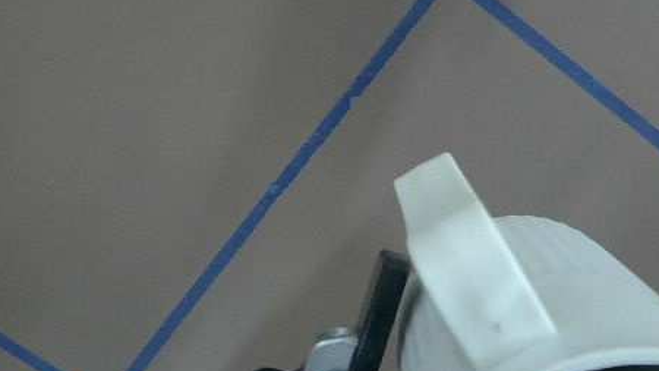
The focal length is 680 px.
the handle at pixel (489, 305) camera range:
15.7 centimeters
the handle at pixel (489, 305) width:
2.2 centimeters
